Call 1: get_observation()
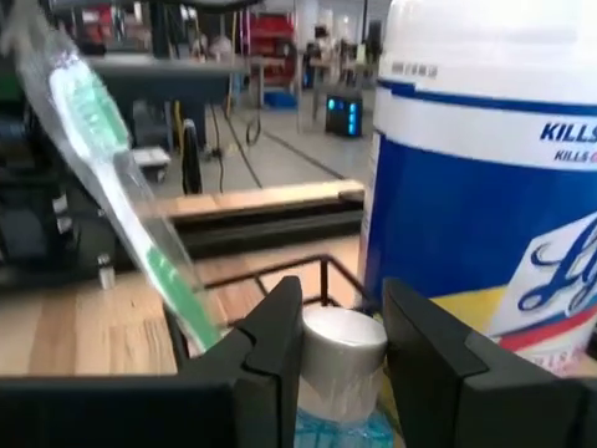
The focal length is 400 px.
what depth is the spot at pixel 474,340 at I'd estimate 6.9cm.
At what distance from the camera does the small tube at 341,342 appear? Estimated at 8.9cm.
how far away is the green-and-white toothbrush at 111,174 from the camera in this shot 11.1cm.
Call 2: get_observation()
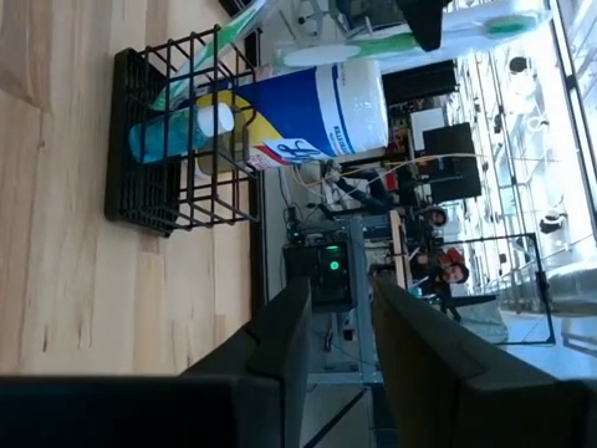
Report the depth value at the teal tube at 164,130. Roughly 31.8cm from the viewpoint.
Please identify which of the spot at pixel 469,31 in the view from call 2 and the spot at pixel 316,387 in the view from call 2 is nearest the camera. Going with the spot at pixel 469,31 in the view from call 2.
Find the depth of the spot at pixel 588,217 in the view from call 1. Roughly 13.1cm from the viewpoint.
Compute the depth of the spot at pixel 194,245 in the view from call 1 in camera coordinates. I'd say 39.5cm.
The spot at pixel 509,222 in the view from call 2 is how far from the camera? Depth: 434.6cm.
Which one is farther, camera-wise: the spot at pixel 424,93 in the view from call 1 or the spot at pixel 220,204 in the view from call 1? The spot at pixel 220,204 in the view from call 1 is deeper.
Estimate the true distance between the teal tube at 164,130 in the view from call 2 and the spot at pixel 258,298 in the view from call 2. Just about 30.0cm.
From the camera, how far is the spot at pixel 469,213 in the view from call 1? The depth is 13.8cm.
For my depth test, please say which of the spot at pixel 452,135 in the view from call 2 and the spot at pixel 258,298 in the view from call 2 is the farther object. That would be the spot at pixel 452,135 in the view from call 2.
